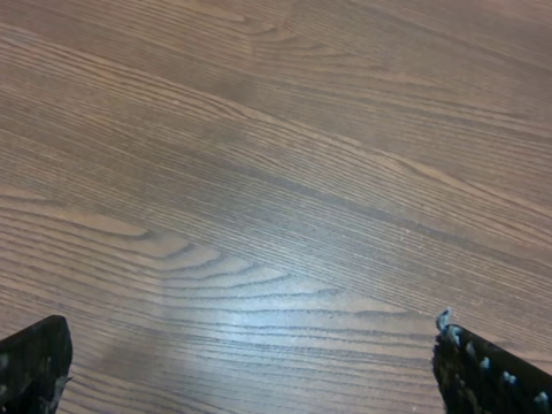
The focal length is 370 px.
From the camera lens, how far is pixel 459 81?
1.581ft

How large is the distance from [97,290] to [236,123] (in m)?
0.209

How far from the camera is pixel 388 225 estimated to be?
1.268 feet

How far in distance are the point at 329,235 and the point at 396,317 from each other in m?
0.098

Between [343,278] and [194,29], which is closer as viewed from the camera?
[343,278]

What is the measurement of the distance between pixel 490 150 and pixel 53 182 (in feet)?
1.556

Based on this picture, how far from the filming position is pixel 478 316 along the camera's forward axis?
373 millimetres

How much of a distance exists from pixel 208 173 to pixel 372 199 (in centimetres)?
17.0

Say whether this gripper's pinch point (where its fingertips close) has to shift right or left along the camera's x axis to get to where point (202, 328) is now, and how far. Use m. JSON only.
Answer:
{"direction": "left", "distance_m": 0.057}

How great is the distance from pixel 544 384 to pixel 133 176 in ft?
1.113

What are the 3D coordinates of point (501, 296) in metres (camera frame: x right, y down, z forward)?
(0.228, 0.090, 0.386)

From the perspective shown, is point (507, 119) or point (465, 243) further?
point (507, 119)

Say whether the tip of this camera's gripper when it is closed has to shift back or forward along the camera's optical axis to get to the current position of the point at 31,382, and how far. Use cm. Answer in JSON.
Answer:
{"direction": "back", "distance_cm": 1.7}

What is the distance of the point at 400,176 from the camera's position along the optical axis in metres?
0.411

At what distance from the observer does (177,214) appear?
343mm

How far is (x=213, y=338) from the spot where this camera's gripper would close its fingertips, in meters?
0.236

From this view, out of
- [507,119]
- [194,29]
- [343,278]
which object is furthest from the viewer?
[507,119]

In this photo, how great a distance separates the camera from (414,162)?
0.422 meters

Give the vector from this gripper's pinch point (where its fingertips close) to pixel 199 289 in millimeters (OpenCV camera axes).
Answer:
(-62, 38, 229)

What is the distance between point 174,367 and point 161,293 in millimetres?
60

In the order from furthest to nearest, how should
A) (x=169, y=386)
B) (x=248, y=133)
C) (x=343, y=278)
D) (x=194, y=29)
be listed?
(x=194, y=29), (x=248, y=133), (x=343, y=278), (x=169, y=386)

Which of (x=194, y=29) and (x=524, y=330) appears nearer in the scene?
(x=524, y=330)

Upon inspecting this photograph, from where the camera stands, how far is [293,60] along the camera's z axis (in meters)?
0.437

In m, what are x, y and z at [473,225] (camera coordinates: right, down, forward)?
(0.211, 0.020, 0.409)

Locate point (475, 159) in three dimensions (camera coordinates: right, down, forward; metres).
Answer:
(0.231, -0.055, 0.442)

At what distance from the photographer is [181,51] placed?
1.340 ft

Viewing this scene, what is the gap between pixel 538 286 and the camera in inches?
15.70
